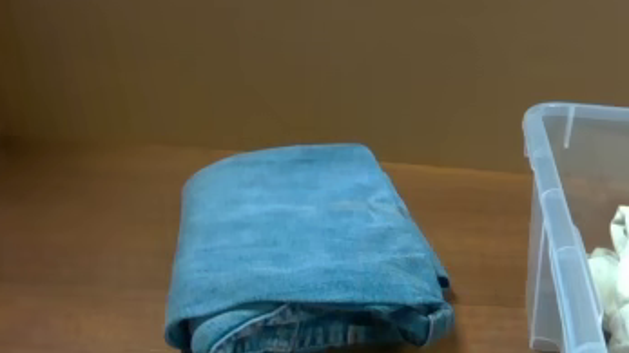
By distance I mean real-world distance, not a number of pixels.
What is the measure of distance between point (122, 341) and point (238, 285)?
0.293 ft

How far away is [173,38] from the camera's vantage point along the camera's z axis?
0.630 m

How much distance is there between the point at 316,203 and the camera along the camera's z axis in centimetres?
44.3

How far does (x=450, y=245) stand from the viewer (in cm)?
46.7

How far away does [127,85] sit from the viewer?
0.665 meters

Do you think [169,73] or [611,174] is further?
[169,73]

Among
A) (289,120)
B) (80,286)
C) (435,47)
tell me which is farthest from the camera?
(289,120)

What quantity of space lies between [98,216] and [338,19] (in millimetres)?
279

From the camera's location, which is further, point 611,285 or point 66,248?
point 66,248

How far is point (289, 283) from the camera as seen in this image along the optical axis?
13.59 inches

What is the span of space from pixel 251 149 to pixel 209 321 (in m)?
0.343

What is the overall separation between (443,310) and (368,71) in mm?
324

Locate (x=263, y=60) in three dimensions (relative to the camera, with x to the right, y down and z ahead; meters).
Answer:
(-0.047, -0.114, 0.615)

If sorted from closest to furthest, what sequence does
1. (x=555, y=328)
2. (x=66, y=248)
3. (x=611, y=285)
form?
(x=611, y=285) → (x=555, y=328) → (x=66, y=248)

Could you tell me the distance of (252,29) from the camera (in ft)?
1.984

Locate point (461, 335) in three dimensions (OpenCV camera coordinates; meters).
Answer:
(0.095, 0.103, 0.365)

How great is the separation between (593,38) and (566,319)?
0.424m

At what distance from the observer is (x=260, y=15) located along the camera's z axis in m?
0.597

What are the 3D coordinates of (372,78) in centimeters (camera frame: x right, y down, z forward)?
(6.0, -9.6, 59.3)

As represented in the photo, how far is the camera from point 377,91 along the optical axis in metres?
0.596

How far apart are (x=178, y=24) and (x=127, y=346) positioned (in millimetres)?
353

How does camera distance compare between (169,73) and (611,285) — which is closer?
(611,285)

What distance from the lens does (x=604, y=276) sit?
1.016 ft
